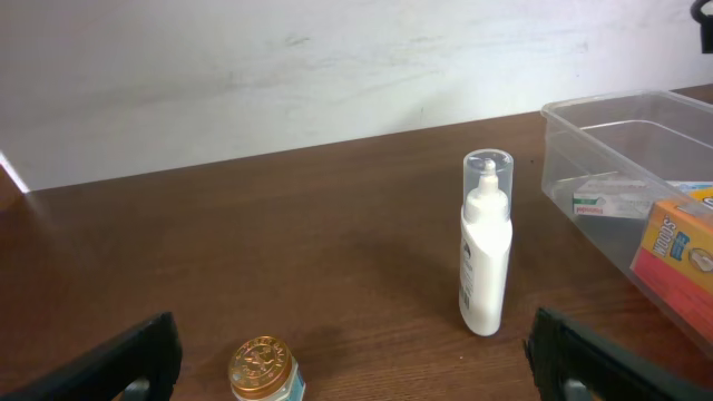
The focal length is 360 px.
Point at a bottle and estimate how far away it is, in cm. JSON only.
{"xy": [486, 226], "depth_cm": 22.5}
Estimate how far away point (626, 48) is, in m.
0.581
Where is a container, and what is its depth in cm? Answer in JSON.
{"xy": [632, 135], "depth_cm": 40.3}
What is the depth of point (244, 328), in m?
0.314
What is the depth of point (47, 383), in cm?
5.9
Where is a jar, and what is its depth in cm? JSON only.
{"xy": [263, 372], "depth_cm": 21.8}
